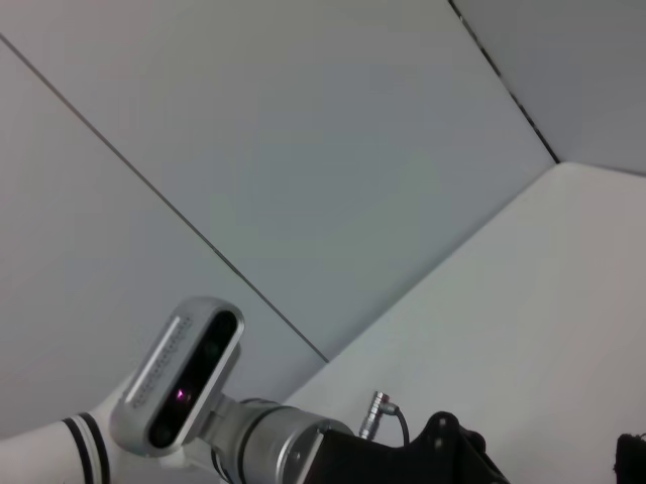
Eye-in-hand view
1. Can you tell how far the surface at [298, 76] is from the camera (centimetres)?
70.5 cm
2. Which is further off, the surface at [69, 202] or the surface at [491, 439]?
the surface at [69, 202]
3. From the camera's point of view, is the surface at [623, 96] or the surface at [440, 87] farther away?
the surface at [440, 87]
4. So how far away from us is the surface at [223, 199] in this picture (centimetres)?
72.4 cm
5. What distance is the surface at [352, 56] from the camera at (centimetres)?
71.3 cm
